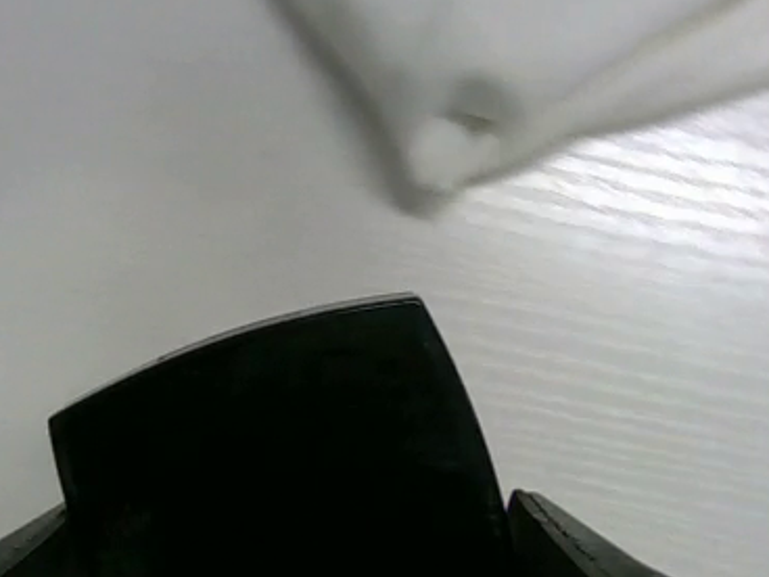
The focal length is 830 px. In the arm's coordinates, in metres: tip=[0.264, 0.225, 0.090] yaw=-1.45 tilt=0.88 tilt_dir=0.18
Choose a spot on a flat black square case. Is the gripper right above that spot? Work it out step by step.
Flat black square case: pixel (289, 506)
Going straight down, the gripper lands at: (307, 514)
Offset right in the image ≈ -0.001 m
Offset up in the image ≈ 0.004 m
Image right, in the arm's axes = (cos(yaw), sin(yaw)) = (cos(-1.45), sin(-1.45)) = (0.121, -0.993)
Image up, in the arm's axes = (-sin(yaw), cos(yaw)) = (0.993, 0.121)
Move = offset right × image right + offset up × image up = -0.001 × (0.121, -0.993) + 0.004 × (0.993, 0.121) = (0.004, 0.001) m
Target = tip + move = (0.264, 0.225) + (0.004, 0.001) = (0.268, 0.226) m
Distance to move = √(0.004² + 0.001²) = 0.004 m
Lined up (within 0.02 m)? 0.004 < 0.02, so yes
